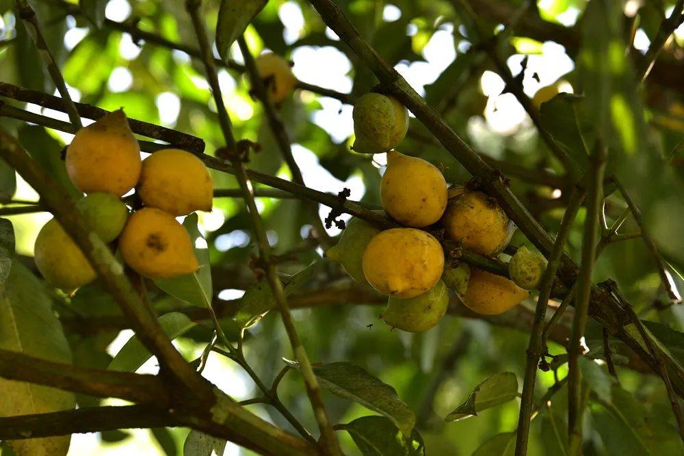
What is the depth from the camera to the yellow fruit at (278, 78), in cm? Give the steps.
Edge pixels: (263, 53), (284, 99)
Real span across the view ~ 3.7 cm
Apparent span = sqrt((284 - 263)**2 + (99 - 53)**2) = 51 px
Focal length ~ 1770 px
Depth = focal length * real span / apparent span = 1770 * 3.7 / 51 = 128.4 cm
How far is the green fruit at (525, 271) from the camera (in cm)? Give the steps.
Edge pixels: (535, 249), (519, 287)
Real span across the view ~ 1.9 cm
Apparent span = sqrt((535 - 519)**2 + (287 - 249)**2) = 41 px
Depth = focal length * real span / apparent span = 1770 * 1.9 / 41 = 82.0 cm
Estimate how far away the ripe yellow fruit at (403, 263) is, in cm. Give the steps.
Edge pixels: (362, 263), (444, 263)
Real span across the view ~ 3.8 cm
Apparent span = 444 - 362 = 82 px
Depth = focal length * real span / apparent span = 1770 * 3.8 / 82 = 82.0 cm
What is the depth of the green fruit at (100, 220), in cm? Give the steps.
Edge pixels: (86, 195), (115, 239)
Real span across the view ~ 2.3 cm
Apparent span = sqrt((115 - 86)**2 + (239 - 195)**2) = 53 px
Depth = focal length * real span / apparent span = 1770 * 2.3 / 53 = 76.8 cm
